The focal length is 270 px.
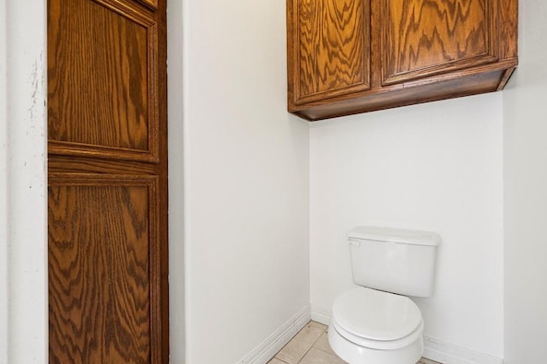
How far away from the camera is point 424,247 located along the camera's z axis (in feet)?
4.44

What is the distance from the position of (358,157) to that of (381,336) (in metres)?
1.03

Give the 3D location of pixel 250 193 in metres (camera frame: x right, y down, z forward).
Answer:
(-0.12, 0.06, 1.36)

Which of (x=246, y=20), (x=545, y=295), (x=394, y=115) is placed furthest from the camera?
(x=394, y=115)

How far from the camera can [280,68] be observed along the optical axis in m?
1.58

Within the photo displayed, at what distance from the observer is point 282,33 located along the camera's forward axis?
160cm

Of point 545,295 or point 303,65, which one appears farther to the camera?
point 303,65

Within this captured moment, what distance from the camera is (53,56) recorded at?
789mm

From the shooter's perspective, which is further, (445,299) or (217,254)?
(445,299)

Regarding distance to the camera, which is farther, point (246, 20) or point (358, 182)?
point (358, 182)

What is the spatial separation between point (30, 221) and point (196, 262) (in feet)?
2.66

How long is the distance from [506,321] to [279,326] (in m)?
1.13

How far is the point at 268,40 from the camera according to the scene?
1.49 metres

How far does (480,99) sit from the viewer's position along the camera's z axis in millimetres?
1368

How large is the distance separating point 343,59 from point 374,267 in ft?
3.73

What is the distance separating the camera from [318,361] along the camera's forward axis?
1.46 metres

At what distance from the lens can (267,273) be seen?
4.84 ft

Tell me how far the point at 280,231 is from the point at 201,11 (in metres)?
1.16

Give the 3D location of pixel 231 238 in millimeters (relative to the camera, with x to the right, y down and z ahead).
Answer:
(-198, 263, 1244)

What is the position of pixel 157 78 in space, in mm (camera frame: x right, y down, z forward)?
(-460, -409, 1062)

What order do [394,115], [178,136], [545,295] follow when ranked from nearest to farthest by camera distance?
[545,295] < [178,136] < [394,115]

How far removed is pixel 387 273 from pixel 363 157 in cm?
70

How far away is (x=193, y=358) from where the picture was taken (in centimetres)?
107
